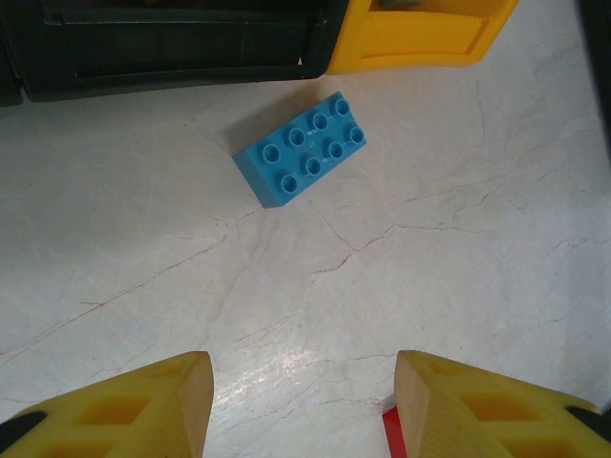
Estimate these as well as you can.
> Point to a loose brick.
304,152
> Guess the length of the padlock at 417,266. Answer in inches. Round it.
Not in the image
